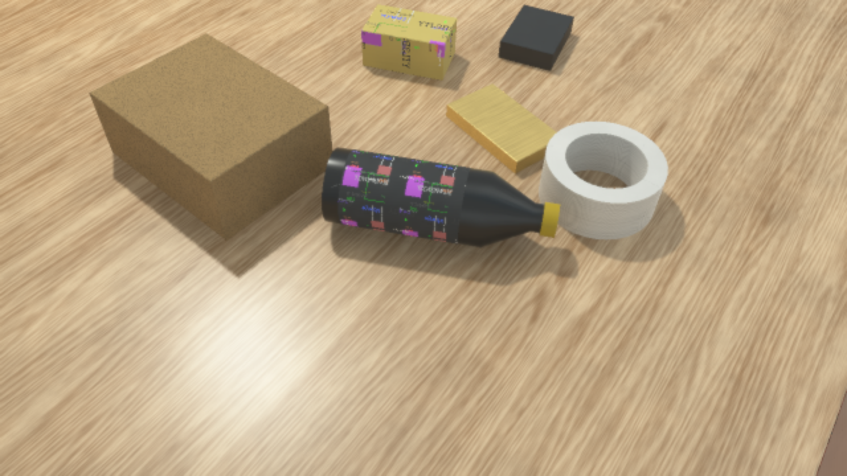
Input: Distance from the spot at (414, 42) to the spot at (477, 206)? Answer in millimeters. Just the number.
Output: 272
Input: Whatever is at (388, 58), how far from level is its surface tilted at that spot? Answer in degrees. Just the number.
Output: 90
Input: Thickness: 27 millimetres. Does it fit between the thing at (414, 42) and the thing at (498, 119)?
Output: yes
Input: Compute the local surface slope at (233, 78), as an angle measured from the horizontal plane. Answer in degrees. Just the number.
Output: 0
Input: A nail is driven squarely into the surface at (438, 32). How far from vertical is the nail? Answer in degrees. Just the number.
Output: 0
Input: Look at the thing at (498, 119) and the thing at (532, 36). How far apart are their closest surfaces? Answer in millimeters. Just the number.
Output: 72
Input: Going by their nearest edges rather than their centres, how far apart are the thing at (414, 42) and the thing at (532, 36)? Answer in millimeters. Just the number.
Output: 51
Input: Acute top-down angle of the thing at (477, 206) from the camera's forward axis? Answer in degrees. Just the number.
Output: 80
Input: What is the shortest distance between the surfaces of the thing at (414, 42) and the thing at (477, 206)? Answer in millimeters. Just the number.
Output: 190
